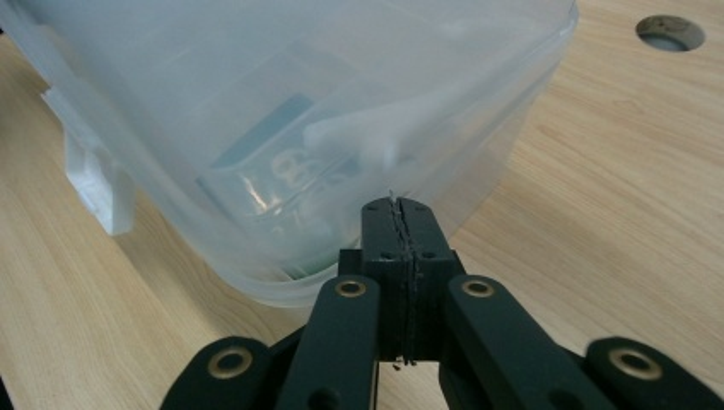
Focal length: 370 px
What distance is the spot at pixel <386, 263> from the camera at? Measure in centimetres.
Around 8.1 cm
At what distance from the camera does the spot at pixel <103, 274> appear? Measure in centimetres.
Around 24.5 cm
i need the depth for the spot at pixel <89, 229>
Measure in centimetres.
Around 26.5 cm
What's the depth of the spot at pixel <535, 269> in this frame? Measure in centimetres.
Around 21.8 cm
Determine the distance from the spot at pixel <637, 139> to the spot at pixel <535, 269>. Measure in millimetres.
Around 130 mm
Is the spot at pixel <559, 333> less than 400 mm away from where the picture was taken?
Yes
